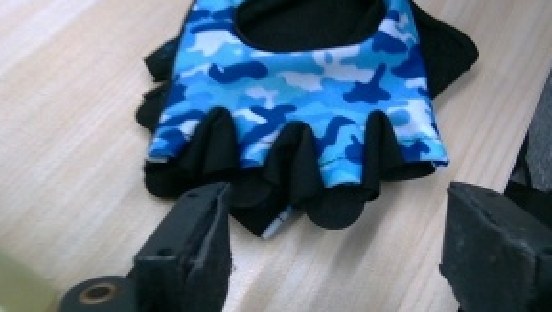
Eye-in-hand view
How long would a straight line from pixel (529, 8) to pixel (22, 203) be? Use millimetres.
224 millimetres
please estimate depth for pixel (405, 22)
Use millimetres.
140 millimetres
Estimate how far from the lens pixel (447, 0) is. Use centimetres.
19 centimetres
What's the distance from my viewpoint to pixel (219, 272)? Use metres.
0.09 metres
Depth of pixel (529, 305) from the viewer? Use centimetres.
6 centimetres
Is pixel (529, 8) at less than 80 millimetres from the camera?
No
